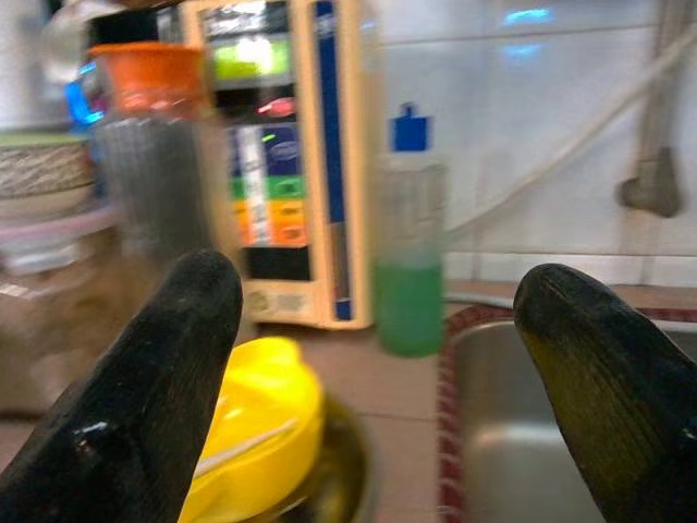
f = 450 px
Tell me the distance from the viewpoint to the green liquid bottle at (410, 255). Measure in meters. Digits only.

0.345

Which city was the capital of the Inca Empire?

Cusco was the capital of the Inca Empire.

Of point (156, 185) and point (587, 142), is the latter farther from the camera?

yes

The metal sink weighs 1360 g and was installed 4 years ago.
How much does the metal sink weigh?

1360 g

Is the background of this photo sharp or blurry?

The background is blurry, while the dark gripper fingers look sharper.

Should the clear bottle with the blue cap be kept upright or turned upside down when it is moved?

Upright

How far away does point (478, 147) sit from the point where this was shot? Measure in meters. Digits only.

0.484

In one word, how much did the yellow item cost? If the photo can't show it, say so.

Unknown

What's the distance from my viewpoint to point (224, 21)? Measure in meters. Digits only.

0.321

